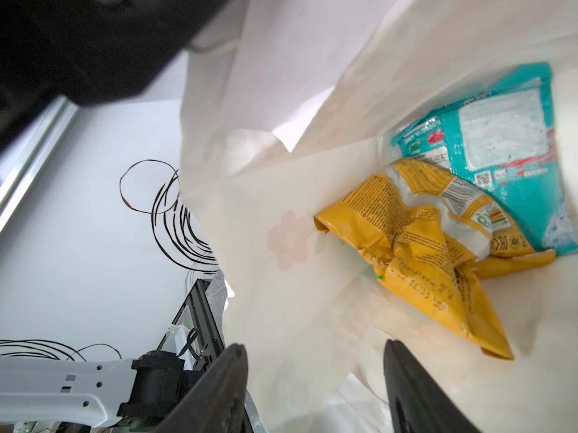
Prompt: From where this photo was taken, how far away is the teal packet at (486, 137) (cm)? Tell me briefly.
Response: The teal packet at (486, 137) sits about 20 cm away.

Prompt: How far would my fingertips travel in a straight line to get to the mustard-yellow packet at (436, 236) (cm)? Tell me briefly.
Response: It measures 13 cm.

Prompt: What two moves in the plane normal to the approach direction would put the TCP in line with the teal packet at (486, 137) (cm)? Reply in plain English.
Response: Needs 14 cm to the right and 5 cm up to point at the teal packet at (486, 137).

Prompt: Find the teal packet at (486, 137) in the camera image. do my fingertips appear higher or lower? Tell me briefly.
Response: In the camera image, the fingertips appear lower than the teal packet at (486, 137).

